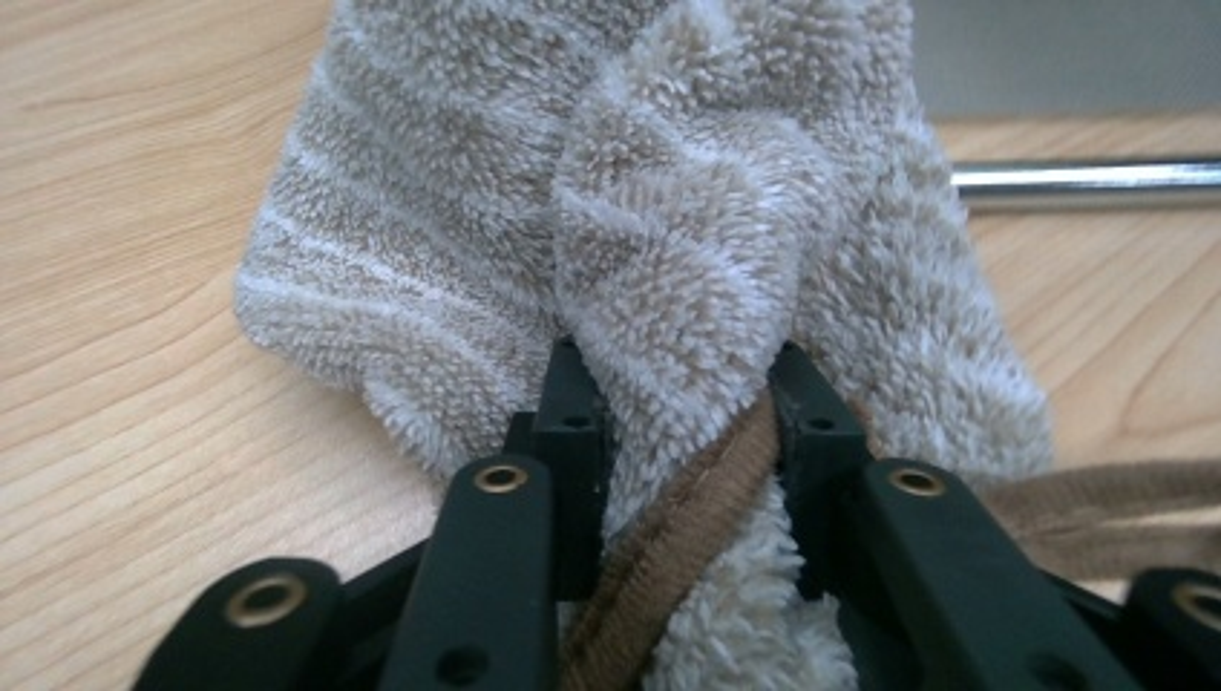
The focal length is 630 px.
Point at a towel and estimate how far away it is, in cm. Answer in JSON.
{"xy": [678, 246], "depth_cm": 8.5}
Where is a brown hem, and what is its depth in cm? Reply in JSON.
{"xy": [678, 554], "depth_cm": 7.5}
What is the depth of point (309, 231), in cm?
11.1
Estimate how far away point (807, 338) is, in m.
0.10
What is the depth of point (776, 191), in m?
0.09
